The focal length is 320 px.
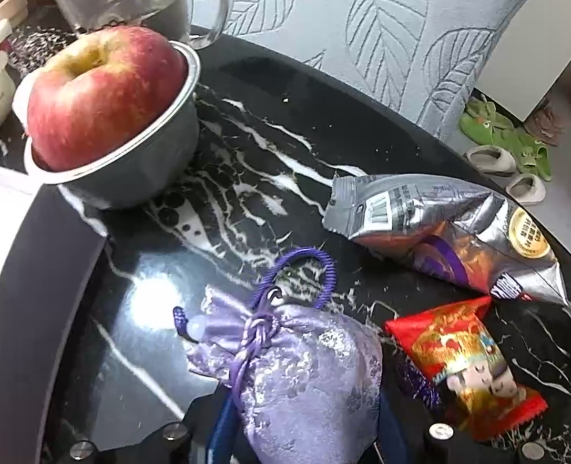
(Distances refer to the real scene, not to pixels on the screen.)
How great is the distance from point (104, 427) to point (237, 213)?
128 mm

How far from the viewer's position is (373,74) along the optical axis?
0.290 metres

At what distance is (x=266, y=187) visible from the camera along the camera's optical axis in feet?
0.559

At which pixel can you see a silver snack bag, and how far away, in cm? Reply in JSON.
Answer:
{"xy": [453, 230], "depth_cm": 12.2}

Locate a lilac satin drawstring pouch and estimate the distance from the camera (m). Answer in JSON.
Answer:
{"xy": [305, 393], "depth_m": 0.081}

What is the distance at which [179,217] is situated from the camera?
16.4 centimetres

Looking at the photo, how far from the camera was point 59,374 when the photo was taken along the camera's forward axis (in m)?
0.128

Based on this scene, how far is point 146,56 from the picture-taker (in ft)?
0.368

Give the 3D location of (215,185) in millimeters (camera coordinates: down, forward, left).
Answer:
(-25, 171, 37)

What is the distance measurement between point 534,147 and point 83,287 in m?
1.592

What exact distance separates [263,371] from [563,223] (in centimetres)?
149.5

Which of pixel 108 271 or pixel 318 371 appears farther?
pixel 108 271

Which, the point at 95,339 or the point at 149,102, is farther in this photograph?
the point at 95,339

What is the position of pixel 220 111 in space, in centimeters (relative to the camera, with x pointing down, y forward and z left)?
(-7.9, 19.7, 4.2)

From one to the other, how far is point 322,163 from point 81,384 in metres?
0.174

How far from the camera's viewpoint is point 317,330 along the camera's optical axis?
0.307ft

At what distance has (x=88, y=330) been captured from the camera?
138 millimetres

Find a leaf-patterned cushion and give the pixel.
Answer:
(385, 9)

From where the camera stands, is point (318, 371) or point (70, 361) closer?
point (318, 371)

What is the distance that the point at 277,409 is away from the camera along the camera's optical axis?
0.081 m

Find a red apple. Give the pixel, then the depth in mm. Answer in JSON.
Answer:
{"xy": [100, 93], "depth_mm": 101}

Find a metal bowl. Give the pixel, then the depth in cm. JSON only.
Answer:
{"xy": [137, 161], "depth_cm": 12.6}

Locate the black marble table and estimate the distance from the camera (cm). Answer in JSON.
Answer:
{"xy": [211, 204], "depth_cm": 16.6}
